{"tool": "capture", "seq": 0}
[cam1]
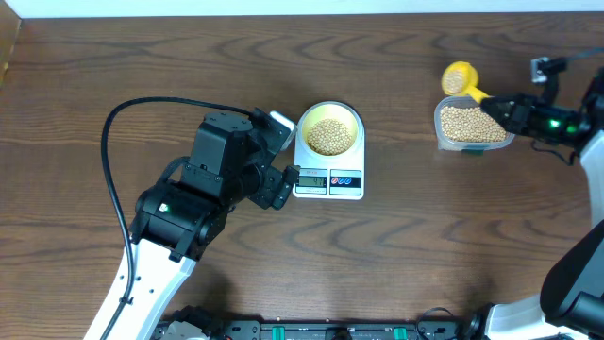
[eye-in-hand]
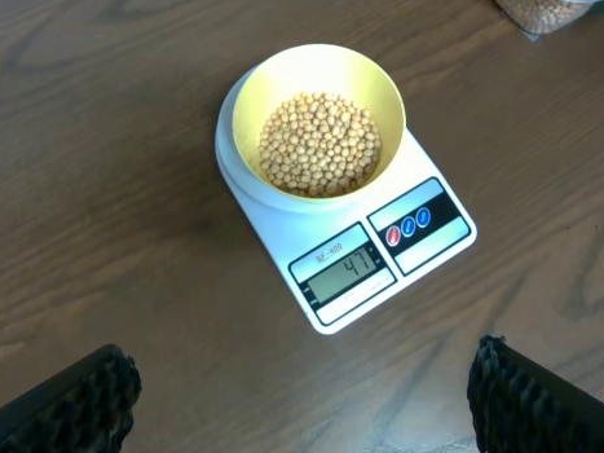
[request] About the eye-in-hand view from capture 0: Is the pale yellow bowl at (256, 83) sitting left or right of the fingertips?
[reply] Left
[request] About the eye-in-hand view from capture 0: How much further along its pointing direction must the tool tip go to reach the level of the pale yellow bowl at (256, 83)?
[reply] 24.8 cm
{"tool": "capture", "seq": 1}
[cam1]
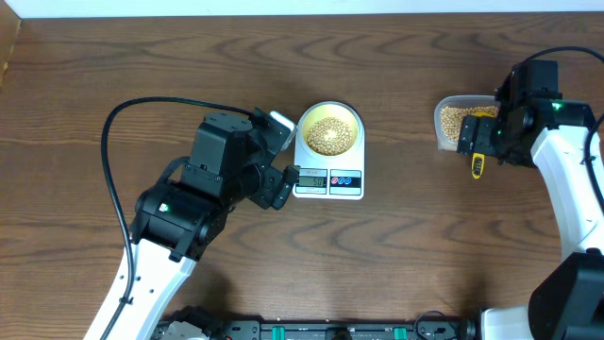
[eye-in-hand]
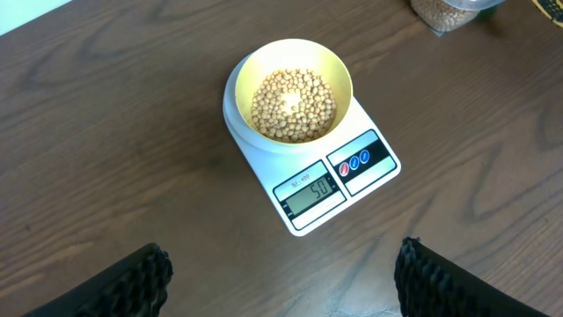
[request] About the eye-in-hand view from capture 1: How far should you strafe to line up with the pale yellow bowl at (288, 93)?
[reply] 0.6 cm to the right
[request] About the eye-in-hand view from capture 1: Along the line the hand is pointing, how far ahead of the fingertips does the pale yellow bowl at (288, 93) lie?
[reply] 25.4 cm
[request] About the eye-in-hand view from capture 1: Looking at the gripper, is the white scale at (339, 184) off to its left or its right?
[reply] Right
